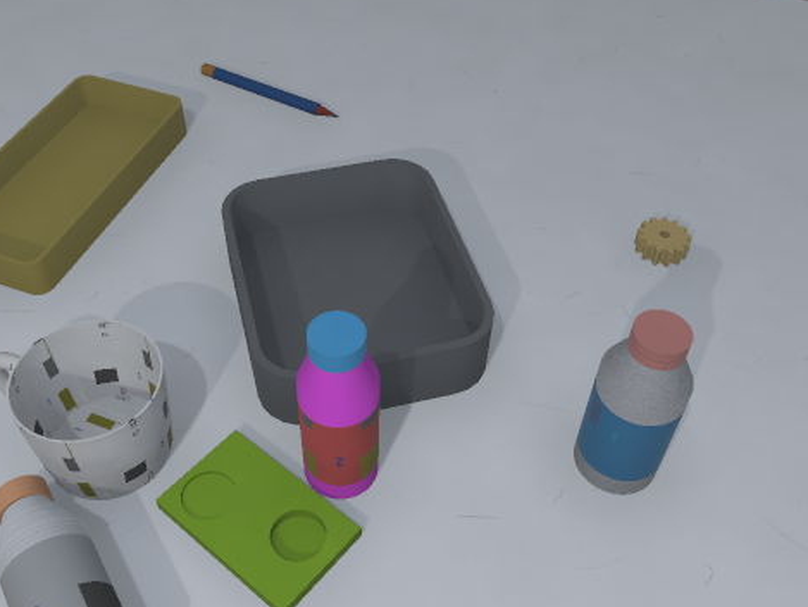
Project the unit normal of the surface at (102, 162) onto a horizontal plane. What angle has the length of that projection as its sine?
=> 0°
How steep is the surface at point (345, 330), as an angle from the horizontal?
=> 0°
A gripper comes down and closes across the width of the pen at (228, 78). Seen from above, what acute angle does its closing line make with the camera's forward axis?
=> 29°
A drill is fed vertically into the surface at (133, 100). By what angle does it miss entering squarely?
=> 90°
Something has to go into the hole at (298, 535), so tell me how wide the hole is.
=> 3.2 cm
